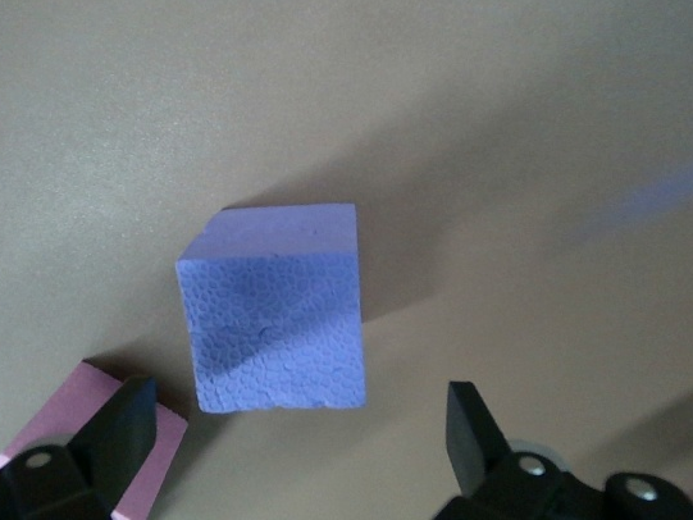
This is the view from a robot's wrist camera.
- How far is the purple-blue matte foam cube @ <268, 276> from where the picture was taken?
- 6.2 inches.
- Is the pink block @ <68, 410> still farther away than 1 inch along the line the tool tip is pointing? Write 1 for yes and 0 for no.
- 1
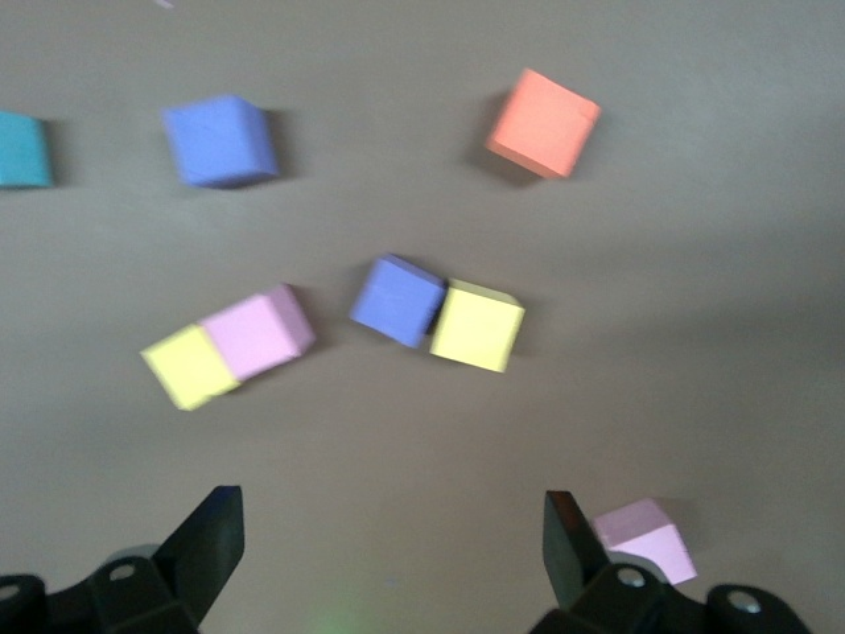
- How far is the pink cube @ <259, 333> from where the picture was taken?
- 17.4 inches.
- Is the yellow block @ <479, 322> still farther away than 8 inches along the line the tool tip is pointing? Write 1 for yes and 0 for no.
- 1
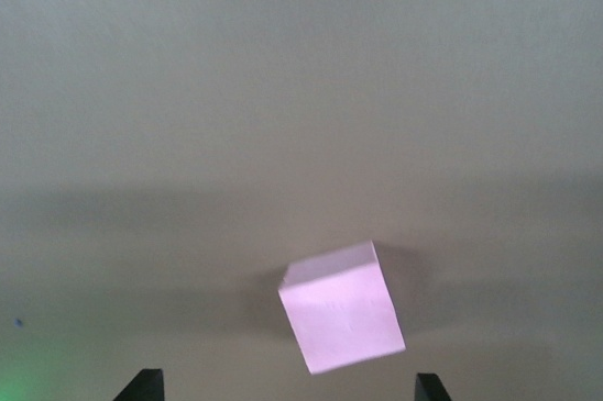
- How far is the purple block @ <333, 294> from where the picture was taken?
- 10.3 inches.
